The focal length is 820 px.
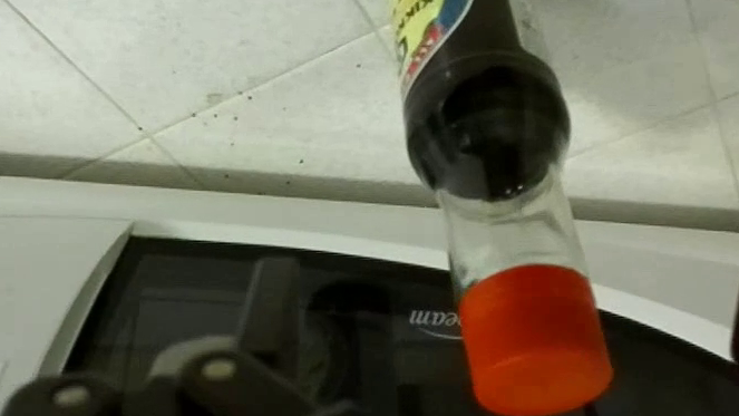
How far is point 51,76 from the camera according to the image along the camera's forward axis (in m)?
0.322

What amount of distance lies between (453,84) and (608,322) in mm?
169

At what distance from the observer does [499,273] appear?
0.189 m

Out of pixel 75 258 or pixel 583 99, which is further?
pixel 583 99

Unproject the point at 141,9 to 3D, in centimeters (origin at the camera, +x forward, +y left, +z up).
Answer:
(30.1, 8.5, 7.4)

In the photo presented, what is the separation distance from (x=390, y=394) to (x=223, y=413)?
0.219m

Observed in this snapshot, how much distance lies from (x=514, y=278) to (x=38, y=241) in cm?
19.8

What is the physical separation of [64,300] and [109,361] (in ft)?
0.102

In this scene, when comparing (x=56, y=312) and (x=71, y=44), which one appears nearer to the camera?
(x=56, y=312)

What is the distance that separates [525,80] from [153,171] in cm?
20.2

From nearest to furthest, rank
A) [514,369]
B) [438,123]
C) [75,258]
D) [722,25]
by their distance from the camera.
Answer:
1. [514,369]
2. [438,123]
3. [75,258]
4. [722,25]

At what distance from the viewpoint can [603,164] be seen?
1.263 ft

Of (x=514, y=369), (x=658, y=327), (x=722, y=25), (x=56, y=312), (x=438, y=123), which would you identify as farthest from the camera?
(x=658, y=327)

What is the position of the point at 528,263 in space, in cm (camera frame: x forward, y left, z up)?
(18.7, -3.6, -1.3)

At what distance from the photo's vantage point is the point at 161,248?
32.9 cm

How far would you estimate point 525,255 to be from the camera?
19.1cm

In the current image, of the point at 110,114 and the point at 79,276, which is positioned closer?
the point at 79,276

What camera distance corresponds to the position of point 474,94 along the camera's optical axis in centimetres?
22.2

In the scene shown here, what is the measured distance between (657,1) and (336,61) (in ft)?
0.413

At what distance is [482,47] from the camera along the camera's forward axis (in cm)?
22.8

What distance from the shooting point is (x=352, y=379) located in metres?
0.319

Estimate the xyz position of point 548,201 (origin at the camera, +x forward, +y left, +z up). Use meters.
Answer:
(0.209, -0.046, 0.002)

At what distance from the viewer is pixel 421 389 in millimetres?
320
